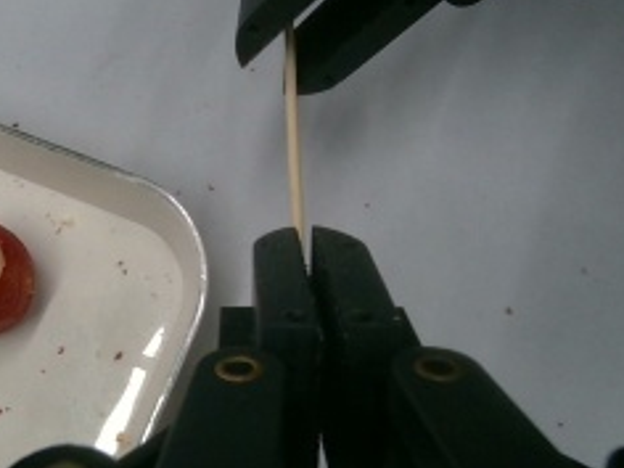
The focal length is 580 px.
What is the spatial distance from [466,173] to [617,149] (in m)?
0.043

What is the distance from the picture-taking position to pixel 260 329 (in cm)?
7.6

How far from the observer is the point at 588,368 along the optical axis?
156 mm

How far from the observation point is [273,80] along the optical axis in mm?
177

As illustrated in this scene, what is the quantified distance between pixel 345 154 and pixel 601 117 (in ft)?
0.246

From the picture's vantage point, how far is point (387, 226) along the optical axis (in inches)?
6.49

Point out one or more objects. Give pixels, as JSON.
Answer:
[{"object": "skewer", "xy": [294, 136]}]

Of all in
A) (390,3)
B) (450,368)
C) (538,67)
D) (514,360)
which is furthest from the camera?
(538,67)

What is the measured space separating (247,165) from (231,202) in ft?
0.041

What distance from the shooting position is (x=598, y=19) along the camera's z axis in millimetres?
187

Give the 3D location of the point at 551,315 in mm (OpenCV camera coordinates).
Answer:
(63, 22, 159)

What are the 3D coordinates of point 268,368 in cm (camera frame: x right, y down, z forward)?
(-0.5, 1.6, 6.8)

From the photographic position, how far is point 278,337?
0.246 feet

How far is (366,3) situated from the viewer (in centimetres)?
13.1

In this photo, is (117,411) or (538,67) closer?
(117,411)

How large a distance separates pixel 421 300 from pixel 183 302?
2.53 inches

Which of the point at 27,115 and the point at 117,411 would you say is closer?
the point at 117,411

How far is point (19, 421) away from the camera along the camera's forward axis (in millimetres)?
142
